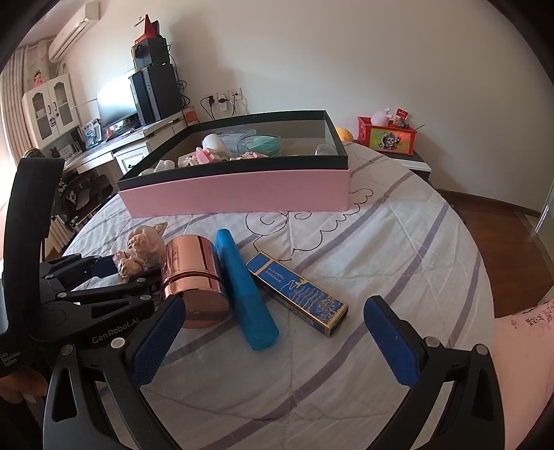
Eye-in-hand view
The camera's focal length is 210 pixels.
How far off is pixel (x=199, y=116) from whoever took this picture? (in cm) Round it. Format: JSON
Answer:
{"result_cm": 124}
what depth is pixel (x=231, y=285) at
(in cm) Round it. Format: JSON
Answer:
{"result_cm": 14}
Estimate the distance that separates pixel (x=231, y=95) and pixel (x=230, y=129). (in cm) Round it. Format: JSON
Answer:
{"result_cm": 106}
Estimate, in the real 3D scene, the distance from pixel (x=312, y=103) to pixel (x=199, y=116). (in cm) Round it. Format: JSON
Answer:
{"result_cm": 76}
